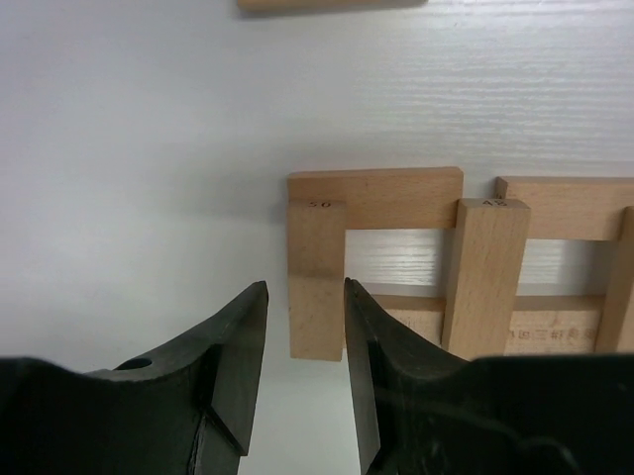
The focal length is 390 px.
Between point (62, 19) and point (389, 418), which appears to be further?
point (62, 19)

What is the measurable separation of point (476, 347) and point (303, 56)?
0.147 metres

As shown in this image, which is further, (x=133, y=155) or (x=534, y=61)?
(x=133, y=155)

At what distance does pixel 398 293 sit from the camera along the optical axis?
0.200 metres

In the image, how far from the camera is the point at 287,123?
176mm

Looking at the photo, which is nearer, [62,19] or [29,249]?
[62,19]

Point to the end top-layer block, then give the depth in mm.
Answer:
(316,297), 174 mm

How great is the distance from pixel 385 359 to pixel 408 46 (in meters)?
0.134

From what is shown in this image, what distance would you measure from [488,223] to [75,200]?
20.1cm

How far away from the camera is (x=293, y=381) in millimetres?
228

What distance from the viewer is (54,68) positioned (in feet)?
0.591

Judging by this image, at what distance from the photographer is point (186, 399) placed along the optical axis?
62 millimetres

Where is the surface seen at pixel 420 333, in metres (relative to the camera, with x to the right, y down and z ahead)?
(0.050, 0.046, 0.191)

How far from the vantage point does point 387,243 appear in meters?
0.191

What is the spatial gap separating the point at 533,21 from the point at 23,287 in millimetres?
293

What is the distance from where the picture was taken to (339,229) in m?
0.161

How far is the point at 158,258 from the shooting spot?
210mm

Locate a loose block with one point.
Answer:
[332, 3]

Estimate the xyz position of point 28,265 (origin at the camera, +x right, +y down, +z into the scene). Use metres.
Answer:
(-0.167, 0.015, 0.223)
